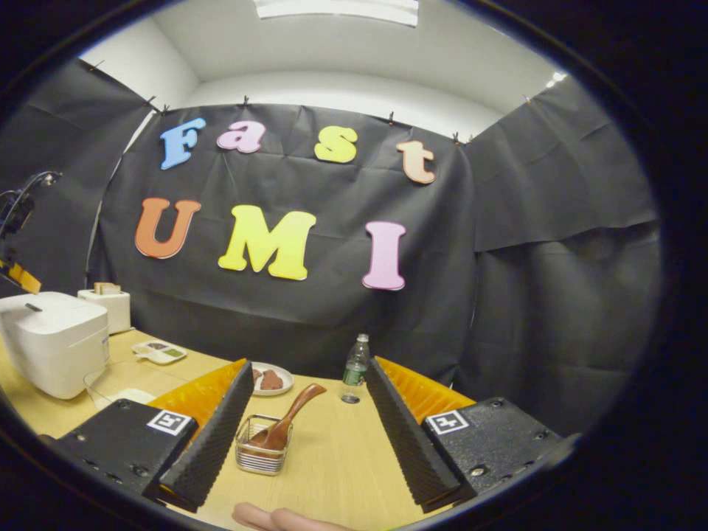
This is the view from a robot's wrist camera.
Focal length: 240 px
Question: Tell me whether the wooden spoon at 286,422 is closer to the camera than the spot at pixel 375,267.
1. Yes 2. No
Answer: 1

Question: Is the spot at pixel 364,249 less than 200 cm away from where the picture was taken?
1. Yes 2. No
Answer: 1

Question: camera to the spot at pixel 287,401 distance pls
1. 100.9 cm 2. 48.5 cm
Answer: 2

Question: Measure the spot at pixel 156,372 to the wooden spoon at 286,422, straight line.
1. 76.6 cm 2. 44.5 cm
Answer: 2

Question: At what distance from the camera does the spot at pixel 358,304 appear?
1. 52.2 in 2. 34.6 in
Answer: 2

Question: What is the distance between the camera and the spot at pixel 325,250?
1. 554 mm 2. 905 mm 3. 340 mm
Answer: 2

